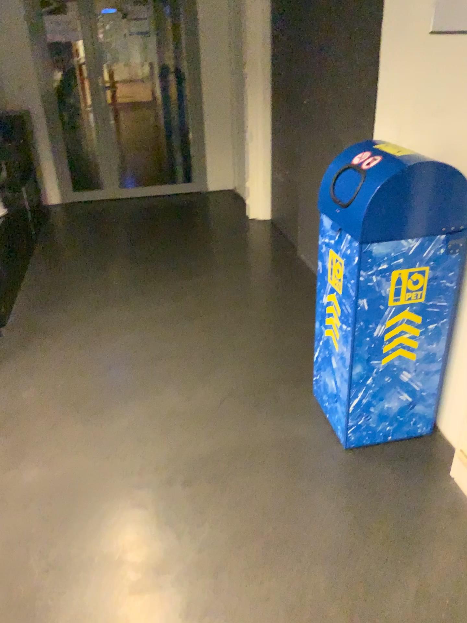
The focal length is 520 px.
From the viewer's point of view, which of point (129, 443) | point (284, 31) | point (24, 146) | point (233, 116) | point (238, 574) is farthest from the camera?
point (233, 116)

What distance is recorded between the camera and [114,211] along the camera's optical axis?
16.3 feet

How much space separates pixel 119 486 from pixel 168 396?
0.56 metres

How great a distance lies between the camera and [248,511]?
1.76 metres

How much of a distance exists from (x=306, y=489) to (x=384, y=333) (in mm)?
615

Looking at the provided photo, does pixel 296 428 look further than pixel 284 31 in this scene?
No

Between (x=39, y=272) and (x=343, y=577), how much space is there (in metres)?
2.93

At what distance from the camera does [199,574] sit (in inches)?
61.3

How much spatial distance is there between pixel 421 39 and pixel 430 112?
248mm

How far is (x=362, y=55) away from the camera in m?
2.35

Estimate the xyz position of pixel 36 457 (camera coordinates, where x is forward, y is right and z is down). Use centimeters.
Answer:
(202, -77, 60)

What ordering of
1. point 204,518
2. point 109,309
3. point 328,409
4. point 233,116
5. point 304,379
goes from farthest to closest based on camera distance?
point 233,116, point 109,309, point 304,379, point 328,409, point 204,518

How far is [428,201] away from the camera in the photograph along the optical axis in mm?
1578

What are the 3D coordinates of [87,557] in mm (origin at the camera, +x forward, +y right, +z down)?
(1622, -455, 792)

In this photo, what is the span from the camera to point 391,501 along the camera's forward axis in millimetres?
1769

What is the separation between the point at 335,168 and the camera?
1.77 m

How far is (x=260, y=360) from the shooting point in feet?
8.50

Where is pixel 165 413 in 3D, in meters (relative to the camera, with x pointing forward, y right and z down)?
(2.25, -0.29, 0.47)

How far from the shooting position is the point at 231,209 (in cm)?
488

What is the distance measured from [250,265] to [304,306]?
746 millimetres

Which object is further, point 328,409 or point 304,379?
point 304,379

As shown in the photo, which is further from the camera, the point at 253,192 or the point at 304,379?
the point at 253,192

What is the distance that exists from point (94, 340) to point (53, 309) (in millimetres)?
515
